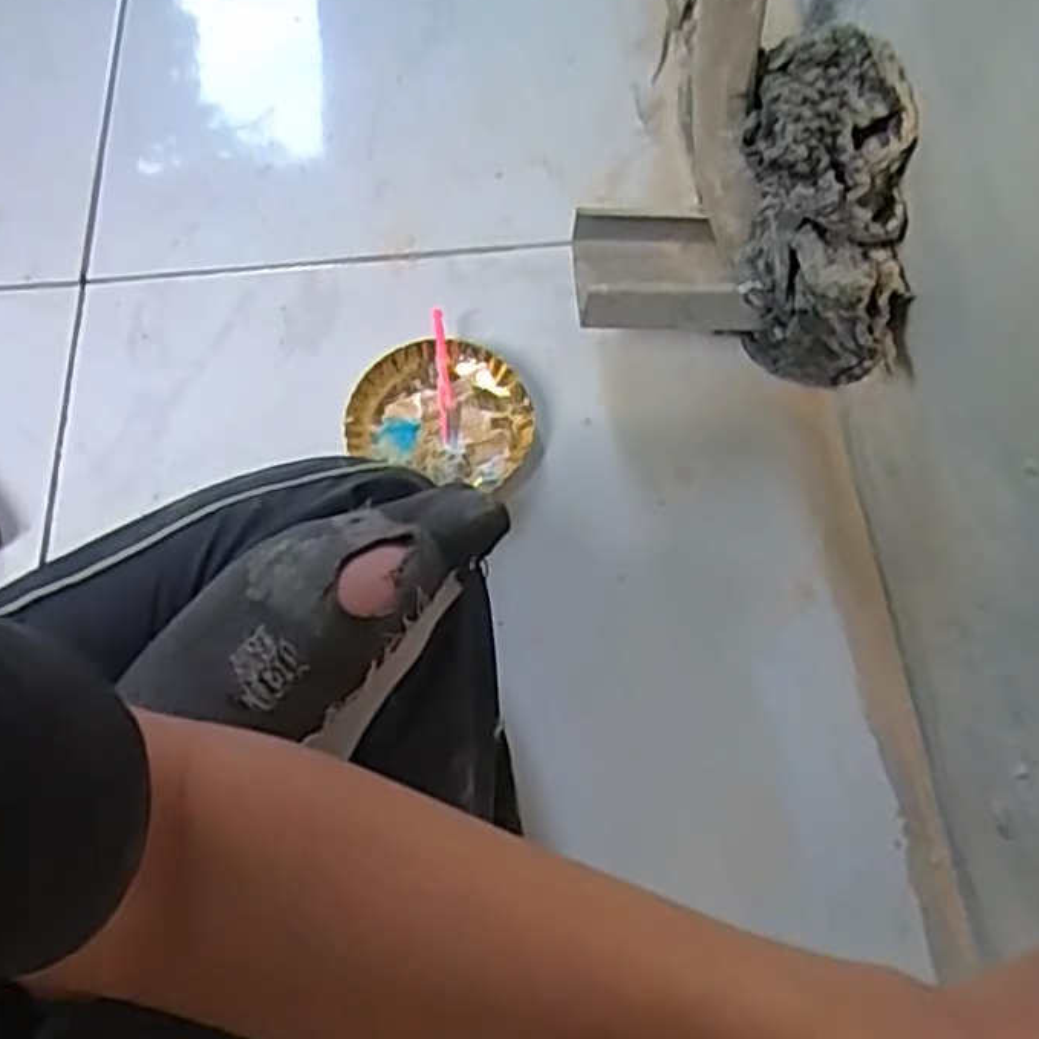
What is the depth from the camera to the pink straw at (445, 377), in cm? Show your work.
Edge pixels: (437, 308), (450, 446)
Real size across the line of sight ≈ 9.3 cm
Apparent size = √((450 − 437)² + (446 − 308)²) = 139 px
Focal length ≈ 970 px
Distance = focal length × real size / apparent size = 970 × 9.3 / 139 = 64.9 cm
